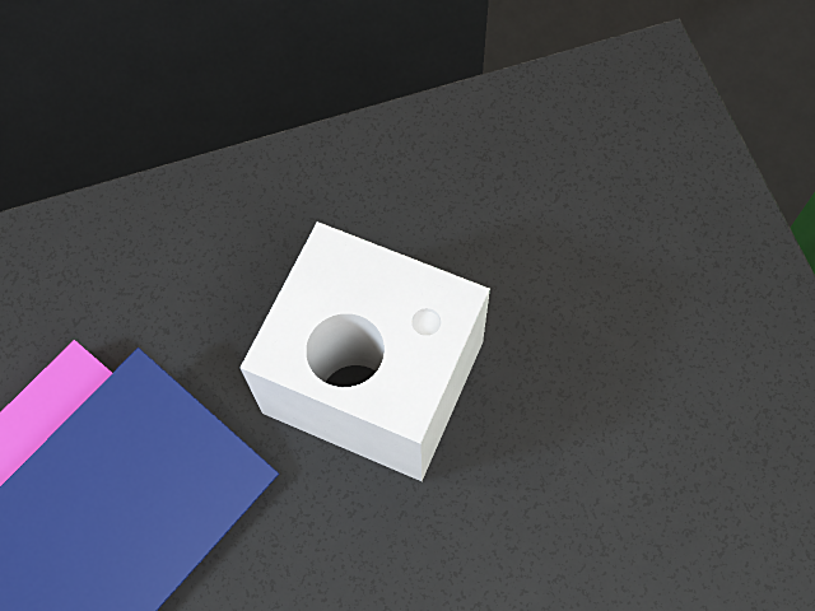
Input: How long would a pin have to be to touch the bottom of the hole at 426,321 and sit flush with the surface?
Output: about 4 mm
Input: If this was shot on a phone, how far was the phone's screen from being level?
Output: about 23°
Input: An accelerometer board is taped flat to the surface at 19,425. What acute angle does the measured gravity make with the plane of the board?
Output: about 90°
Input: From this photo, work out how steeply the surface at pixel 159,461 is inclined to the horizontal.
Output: about 14°
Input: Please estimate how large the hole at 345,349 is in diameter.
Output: about 39 mm
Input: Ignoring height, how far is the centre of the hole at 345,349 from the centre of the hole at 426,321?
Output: about 42 mm
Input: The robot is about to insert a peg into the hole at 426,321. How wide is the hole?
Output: about 15 mm
